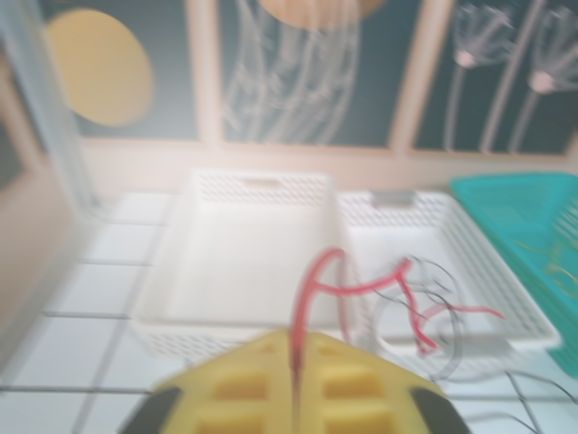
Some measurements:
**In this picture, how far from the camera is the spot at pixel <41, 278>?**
Close to 532 millimeters.

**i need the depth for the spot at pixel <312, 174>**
Maybe 637 millimeters.

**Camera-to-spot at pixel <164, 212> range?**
Roughly 663 millimeters from the viewpoint.

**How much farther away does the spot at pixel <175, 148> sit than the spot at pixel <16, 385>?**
Roughly 258 millimeters.

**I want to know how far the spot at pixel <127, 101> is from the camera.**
603 millimeters.

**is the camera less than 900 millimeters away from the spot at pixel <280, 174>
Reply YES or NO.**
YES.

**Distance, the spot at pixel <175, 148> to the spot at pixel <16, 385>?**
Somewhere around 421 millimeters.

